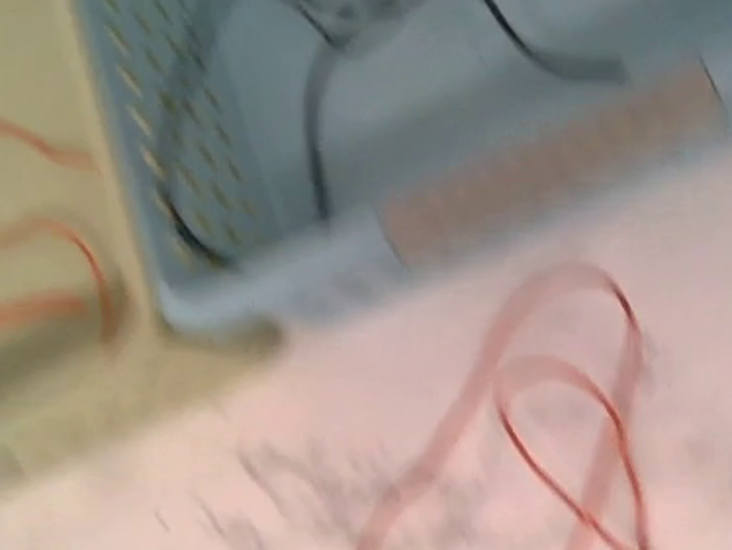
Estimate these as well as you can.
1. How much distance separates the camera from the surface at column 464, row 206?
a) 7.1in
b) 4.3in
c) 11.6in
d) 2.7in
a
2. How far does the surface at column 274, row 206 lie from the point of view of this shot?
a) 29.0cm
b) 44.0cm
a
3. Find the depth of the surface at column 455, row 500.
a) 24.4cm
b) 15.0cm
a
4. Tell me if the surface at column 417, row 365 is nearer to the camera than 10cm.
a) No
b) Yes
a
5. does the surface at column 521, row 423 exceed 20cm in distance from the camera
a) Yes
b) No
a
